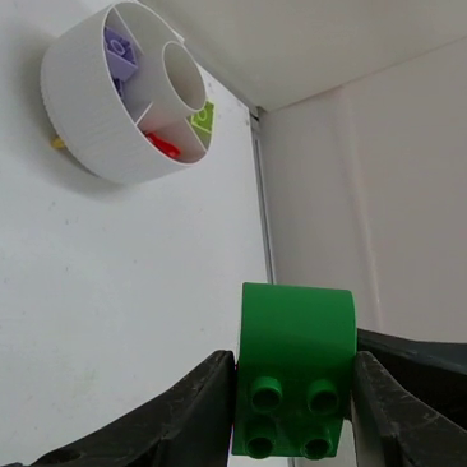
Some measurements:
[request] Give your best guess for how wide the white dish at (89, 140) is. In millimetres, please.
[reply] The width of the white dish at (89, 140) is 141 millimetres.
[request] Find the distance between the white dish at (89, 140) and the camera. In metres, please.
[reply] The white dish at (89, 140) is at a depth of 0.430 metres.
